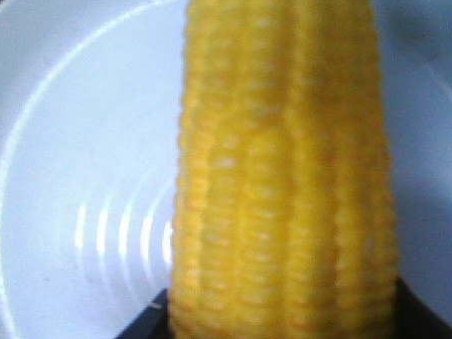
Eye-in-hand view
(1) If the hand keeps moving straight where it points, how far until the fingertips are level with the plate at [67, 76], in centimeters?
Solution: 5.2 cm
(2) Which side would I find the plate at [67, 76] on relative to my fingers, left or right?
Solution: left
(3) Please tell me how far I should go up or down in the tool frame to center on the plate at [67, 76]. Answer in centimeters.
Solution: up by 4.9 cm
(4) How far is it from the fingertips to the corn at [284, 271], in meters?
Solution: 0.029 m
